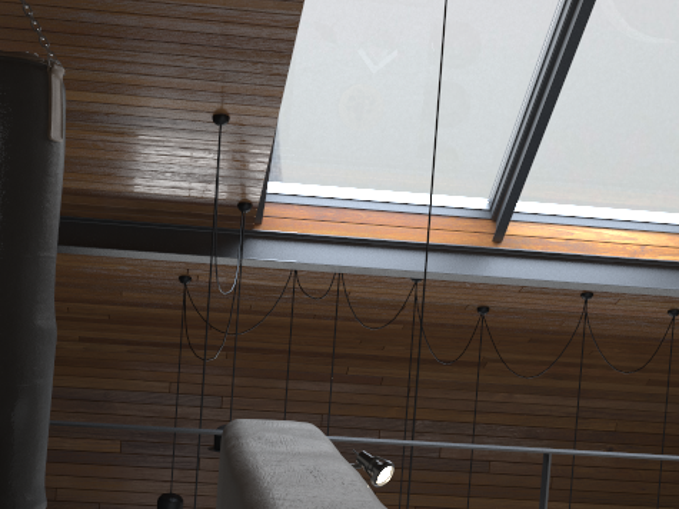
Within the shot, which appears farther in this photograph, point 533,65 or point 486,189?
point 486,189

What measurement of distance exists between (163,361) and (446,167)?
9.23 ft

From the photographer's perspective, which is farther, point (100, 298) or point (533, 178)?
point (100, 298)

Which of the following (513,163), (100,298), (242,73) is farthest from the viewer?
(100,298)

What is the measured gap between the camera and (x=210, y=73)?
203 inches

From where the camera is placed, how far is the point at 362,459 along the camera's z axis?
2.85 m

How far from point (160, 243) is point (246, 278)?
0.84 metres

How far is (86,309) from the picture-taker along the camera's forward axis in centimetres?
784

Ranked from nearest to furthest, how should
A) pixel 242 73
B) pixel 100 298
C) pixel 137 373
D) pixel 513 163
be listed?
1. pixel 242 73
2. pixel 513 163
3. pixel 100 298
4. pixel 137 373

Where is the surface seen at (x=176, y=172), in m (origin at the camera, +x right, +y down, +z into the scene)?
(-0.77, -0.39, 6.01)

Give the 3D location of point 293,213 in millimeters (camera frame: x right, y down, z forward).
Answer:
(-243, -213, 6726)

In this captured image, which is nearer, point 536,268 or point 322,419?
point 536,268

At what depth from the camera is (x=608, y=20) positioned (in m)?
6.01

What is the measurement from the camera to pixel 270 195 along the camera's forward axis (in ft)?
22.1

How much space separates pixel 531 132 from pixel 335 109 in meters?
0.98

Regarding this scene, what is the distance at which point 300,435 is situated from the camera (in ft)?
9.03

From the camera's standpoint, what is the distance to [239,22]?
4.81m

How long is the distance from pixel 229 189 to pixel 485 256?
1504 millimetres

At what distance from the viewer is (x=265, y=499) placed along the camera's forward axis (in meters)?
2.00

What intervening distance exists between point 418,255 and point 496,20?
1374 millimetres

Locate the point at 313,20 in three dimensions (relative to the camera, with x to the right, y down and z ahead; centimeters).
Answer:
(-12, -108, 594)

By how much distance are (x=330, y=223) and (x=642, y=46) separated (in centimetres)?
180

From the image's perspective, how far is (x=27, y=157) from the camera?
3.06 meters
